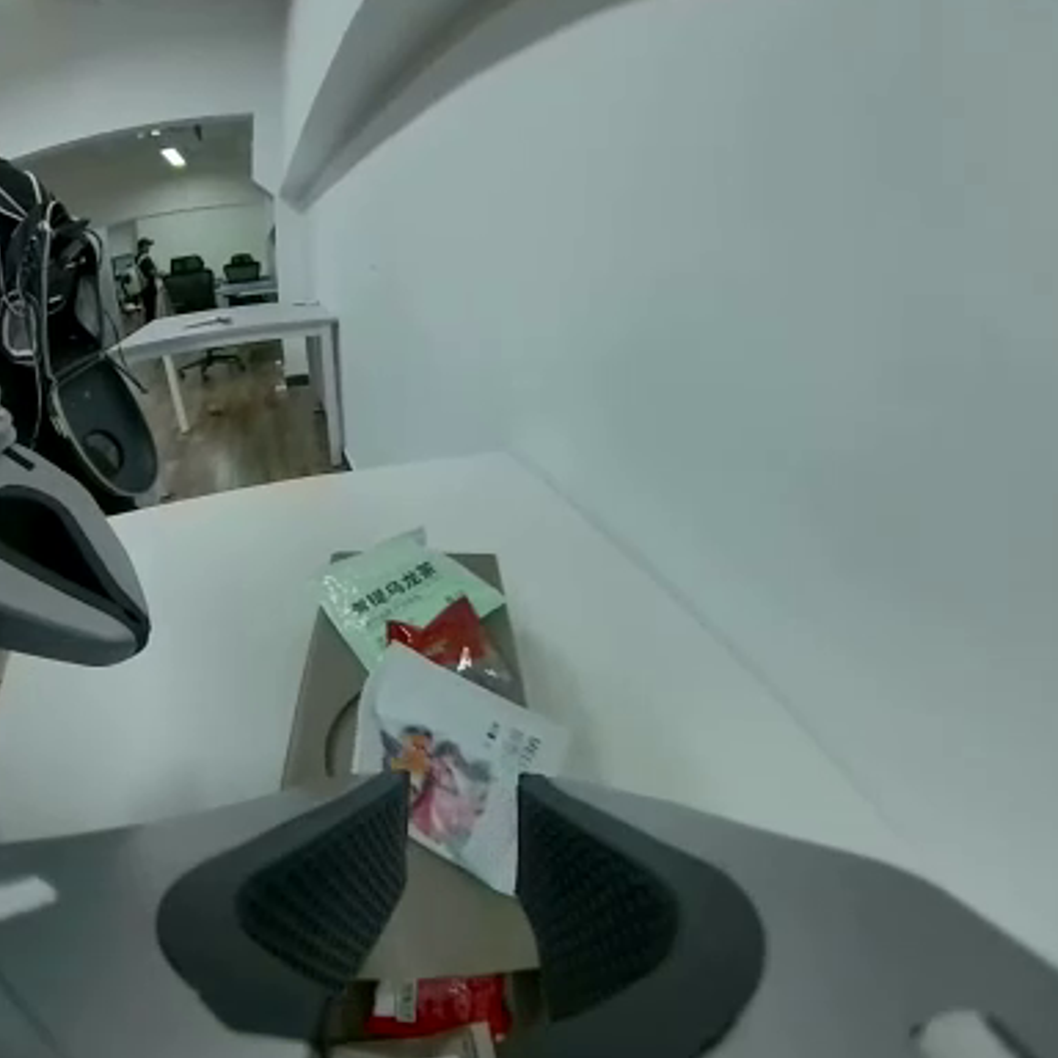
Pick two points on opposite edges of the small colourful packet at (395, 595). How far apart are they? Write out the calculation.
Physical size ~ 8.5 cm
Opposite edges: (337, 624), (462, 564)
Apparent size = sqrt((462 - 337)**2 + (624 - 564)**2) = 139 px
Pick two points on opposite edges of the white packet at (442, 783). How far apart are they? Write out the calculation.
Physical size ~ 7.2 cm
Opposite edges: (414, 838), (488, 693)
Apparent size = sqrt((488 - 414)**2 + (838 - 693)**2) = 163 px
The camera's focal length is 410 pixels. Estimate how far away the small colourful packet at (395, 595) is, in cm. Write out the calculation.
Distance = focal length * physical size / apparent size = 410 * 8.5 / 139 = 25.1 cm
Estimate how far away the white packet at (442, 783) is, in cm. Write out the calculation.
Distance = focal length * physical size / apparent size = 410 * 7.2 / 163 = 18.1 cm
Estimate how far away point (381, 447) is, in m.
1.327
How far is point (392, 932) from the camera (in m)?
0.125
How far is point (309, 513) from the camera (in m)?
0.437
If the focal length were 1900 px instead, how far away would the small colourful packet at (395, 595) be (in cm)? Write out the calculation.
Distance = focal length * physical size / apparent size = 1900 * 8.5 / 139 = 116.2 cm
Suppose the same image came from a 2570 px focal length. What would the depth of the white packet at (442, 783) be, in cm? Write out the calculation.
Distance = focal length * physical size / apparent size = 2570 * 7.2 / 163 = 113.5 cm
